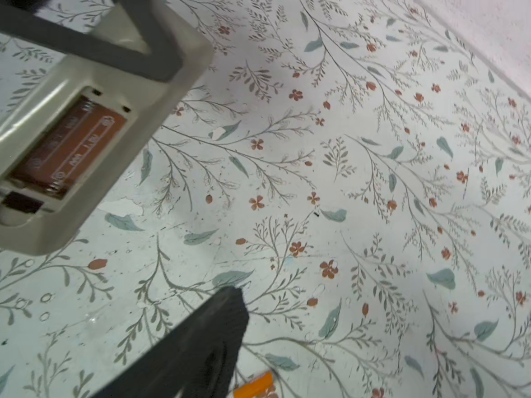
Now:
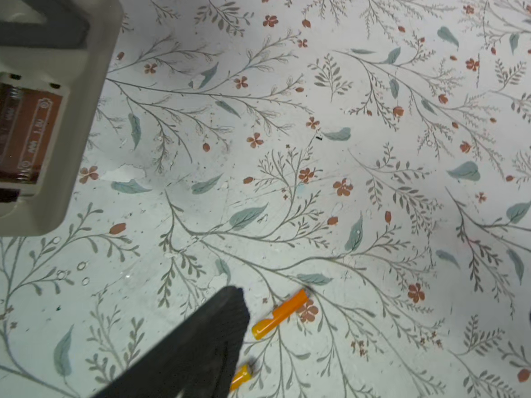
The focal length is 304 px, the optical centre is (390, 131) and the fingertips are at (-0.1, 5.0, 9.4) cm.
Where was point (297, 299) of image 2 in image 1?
[261, 383]
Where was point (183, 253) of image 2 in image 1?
[157, 305]
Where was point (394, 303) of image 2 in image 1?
out of view
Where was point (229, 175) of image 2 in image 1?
[224, 232]
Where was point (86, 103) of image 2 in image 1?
[144, 131]
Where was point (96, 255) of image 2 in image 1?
[66, 288]
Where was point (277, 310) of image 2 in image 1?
[238, 391]
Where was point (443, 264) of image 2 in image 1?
[409, 371]
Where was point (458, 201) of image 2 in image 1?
[433, 306]
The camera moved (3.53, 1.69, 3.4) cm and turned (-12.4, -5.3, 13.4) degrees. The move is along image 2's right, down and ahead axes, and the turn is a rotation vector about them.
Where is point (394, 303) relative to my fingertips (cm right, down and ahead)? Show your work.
Same point in image 1: out of view, so can't triangulate
Depth by eye ≈ 24.9 cm
Right of the camera ≈ 0.3 cm
Down from the camera ≈ 13.2 cm
Offset = (right, down, depth) − fingertips = (0.3, 13.2, 24.9) − (-0.1, 5.0, 9.4) = (0.4, 8.2, 15.5) cm
Would the fingertips close on that exact spot? no
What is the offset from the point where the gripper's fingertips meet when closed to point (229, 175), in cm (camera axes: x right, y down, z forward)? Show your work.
Same point in image 1: (224, 232)
Lens distortion: small
Corrected for the turn = (224, 232) rotated by (12.4, 5.3, -13.4) degrees = (284, 190)
Parallax in x = 284 − 229 = 55 px
Pixels from centre = 284 − 390 = -106 px
Depth = (focal length × move right − pixels from centre × move ahead) / parallax = (304 × 3.53 − (-106) × 3.4) / 55 = (1073.12 − (-360.4)) / 55 = 1433.52 / 55 = 26.1 cm
Right of the camera ≈ -13.9 cm
Down from the camera ≈ 3.5 cm
Offset = (right, down, depth) − fingertips = (-13.9, 3.5, 26.1) − (-0.1, 5.0, 9.4) = (-13.8, -1.5, 16.7) cm
Would the fingertips close on that exact spot? no
